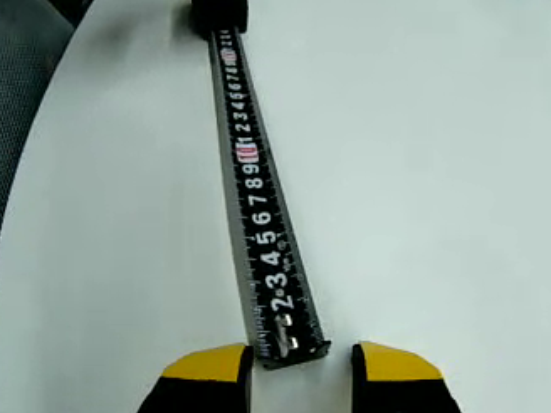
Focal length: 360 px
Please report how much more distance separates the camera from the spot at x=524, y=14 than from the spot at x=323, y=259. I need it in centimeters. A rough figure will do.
11 cm.
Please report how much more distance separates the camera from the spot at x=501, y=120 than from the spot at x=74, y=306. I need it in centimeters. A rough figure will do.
4 cm.
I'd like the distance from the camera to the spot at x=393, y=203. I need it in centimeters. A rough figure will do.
16 cm.
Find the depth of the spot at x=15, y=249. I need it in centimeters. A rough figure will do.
17 cm.
